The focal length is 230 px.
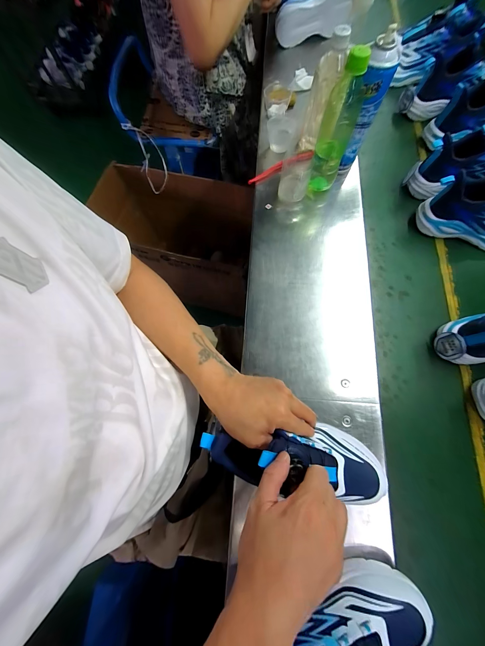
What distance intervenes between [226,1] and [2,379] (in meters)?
0.912

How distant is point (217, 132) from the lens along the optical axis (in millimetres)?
808

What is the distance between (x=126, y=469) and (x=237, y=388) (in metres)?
0.147

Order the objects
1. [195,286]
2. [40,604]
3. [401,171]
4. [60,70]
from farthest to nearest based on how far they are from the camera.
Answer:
[60,70] > [195,286] > [401,171] > [40,604]

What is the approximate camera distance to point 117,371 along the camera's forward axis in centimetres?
24.0

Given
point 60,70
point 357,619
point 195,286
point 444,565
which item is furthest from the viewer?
point 60,70

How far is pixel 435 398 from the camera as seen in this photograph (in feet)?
1.341

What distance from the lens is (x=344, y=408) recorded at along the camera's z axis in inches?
15.15

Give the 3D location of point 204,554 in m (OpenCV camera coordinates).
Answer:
(-0.069, 0.421, 0.419)

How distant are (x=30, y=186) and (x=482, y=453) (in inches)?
27.42

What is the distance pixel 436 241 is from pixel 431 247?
0.058 ft

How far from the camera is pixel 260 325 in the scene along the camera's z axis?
43.2 cm

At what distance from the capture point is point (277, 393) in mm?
285

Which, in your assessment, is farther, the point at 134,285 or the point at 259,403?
the point at 134,285

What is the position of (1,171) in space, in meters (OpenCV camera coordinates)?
(-0.179, -0.112, 0.172)

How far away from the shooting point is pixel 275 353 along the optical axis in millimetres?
417

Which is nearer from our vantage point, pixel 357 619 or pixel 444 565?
pixel 357 619

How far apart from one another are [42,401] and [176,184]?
3.160ft

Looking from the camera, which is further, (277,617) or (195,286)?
(195,286)

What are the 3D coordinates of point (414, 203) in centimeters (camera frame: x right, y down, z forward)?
(39.2, -27.2, 52.7)

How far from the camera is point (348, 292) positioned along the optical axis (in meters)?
0.453

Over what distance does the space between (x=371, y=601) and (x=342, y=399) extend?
9.16 inches

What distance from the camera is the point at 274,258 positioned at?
1.550 ft
